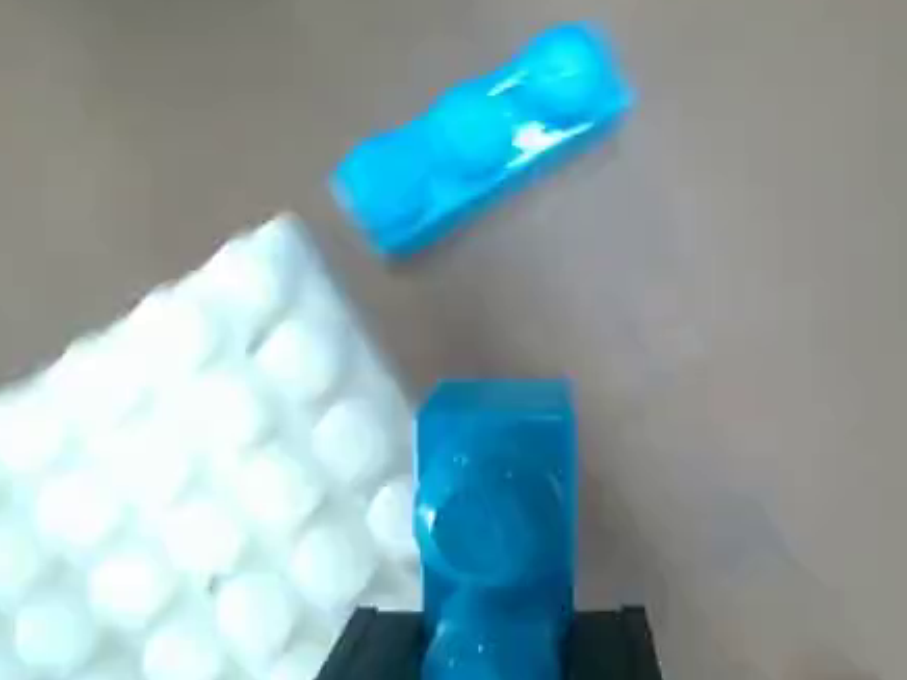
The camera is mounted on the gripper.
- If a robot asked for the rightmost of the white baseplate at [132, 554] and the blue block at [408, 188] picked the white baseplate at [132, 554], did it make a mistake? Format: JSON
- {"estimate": "yes"}
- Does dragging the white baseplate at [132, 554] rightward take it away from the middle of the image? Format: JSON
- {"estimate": "no"}
